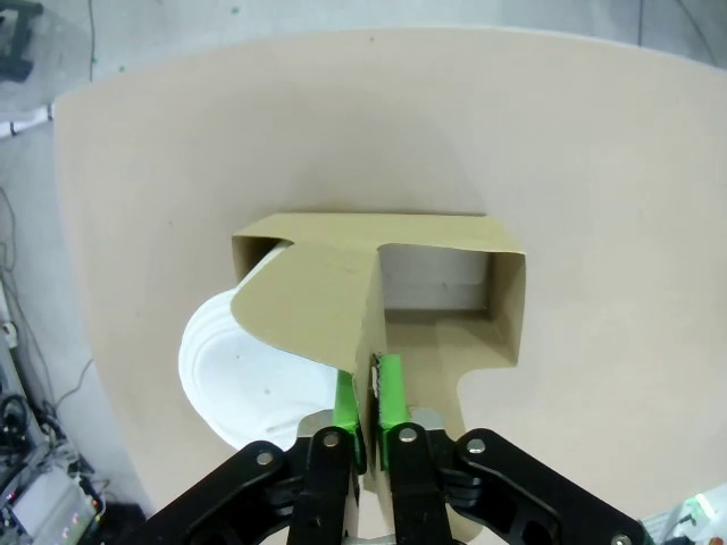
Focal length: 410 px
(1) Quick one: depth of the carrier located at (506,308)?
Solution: About 0.306 m from the camera.
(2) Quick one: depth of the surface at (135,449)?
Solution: About 0.395 m from the camera.
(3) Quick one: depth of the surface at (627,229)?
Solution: About 0.327 m from the camera.
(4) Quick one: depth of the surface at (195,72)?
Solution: About 0.301 m from the camera.
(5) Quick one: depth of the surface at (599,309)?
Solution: About 0.346 m from the camera.
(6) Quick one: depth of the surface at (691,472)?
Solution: About 0.404 m from the camera.
